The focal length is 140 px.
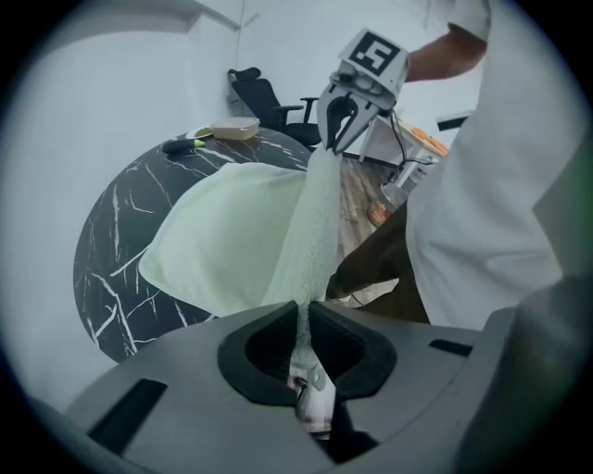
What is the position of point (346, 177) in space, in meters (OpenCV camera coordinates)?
(0.551, -0.686, 1.526)

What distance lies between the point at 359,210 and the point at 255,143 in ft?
3.773

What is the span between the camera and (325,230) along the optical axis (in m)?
0.130

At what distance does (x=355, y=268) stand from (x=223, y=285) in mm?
430

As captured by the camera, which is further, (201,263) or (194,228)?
(194,228)

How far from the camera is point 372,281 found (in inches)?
15.72

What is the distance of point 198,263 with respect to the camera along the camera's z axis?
175 mm

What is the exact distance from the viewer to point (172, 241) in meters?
0.187

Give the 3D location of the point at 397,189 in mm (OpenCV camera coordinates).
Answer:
(904, -428, 1103)

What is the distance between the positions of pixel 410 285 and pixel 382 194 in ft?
3.521

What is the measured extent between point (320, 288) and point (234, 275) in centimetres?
12.1

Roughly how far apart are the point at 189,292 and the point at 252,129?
487mm

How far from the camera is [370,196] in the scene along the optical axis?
4.627 feet

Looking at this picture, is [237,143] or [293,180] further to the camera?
[237,143]

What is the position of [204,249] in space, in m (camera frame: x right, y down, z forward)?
(-0.143, 0.021, 0.187)

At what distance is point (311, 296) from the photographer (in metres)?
0.109

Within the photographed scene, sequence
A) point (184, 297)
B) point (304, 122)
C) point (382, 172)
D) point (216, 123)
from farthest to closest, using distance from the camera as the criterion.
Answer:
point (382, 172) → point (304, 122) → point (216, 123) → point (184, 297)

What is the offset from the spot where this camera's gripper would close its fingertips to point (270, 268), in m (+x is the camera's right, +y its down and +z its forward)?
(-0.048, -0.009, 0.076)

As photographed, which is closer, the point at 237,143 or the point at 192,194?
the point at 192,194

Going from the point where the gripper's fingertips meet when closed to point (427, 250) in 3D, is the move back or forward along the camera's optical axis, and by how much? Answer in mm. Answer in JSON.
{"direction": "forward", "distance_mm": 34}

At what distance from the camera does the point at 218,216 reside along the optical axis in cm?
22.0

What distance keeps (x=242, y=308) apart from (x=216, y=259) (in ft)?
0.259

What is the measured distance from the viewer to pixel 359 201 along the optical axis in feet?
4.404

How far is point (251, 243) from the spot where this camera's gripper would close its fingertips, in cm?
12.8

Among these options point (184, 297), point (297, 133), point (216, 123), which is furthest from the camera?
point (297, 133)

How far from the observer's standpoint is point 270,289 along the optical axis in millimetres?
169

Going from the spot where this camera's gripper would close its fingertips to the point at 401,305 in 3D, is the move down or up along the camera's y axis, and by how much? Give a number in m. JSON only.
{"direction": "down", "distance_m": 0.057}
